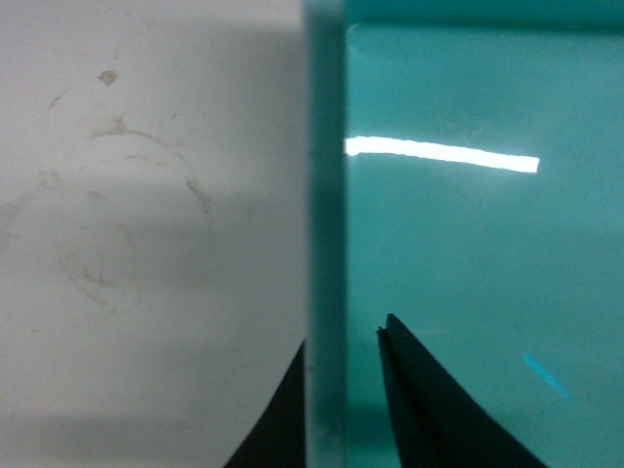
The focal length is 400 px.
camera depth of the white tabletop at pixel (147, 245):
14.4 cm.
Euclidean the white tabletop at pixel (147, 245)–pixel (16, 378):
6.9 cm.
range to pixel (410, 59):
14.3 cm.
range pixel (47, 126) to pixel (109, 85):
2.7 cm.
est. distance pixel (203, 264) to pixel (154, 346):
3.6 cm.
